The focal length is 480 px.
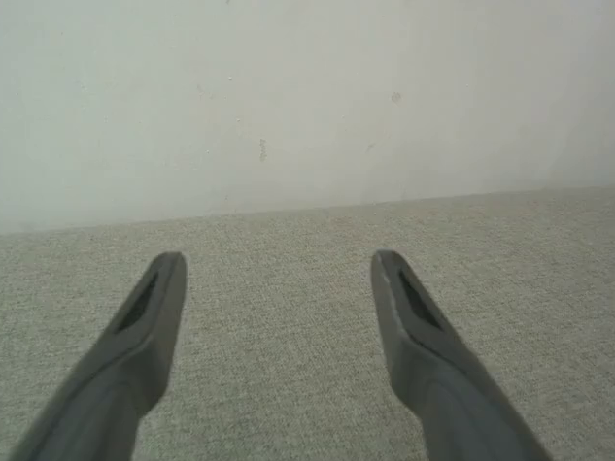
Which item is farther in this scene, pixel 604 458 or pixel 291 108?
pixel 291 108

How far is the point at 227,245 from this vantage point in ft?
0.912

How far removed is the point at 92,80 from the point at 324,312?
0.263m

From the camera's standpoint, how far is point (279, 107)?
0.409 metres

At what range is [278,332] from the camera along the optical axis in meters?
0.213

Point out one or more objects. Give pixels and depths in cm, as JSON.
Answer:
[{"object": "scuffed white wall", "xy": [259, 5], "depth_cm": 35.7}]

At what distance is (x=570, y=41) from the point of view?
456mm

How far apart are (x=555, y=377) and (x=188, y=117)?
0.317m

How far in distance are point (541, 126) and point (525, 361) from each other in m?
0.378

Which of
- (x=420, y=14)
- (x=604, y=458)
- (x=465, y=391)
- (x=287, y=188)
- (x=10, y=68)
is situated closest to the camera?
(x=465, y=391)

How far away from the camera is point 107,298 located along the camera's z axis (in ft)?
0.766

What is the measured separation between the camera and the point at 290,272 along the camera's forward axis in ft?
0.830

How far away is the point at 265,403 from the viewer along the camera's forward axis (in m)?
0.179

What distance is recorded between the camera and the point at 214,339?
0.683 ft

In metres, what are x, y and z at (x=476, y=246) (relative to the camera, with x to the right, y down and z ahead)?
(0.097, 0.010, 0.282)

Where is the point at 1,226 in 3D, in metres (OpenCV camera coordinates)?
(-0.260, -0.003, 0.397)

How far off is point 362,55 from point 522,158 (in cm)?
23.0

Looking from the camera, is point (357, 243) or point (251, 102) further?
point (251, 102)
